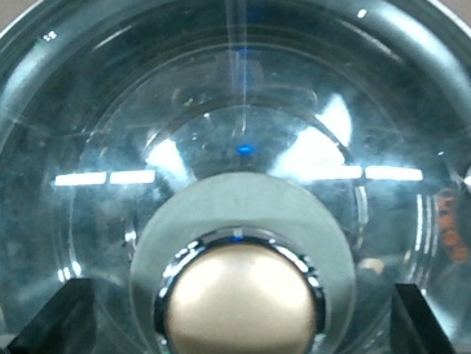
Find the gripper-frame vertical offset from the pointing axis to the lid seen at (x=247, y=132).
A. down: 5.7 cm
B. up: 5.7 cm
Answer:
B
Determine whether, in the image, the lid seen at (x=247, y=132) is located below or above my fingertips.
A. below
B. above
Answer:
B
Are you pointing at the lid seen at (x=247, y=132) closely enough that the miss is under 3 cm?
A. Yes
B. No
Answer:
B
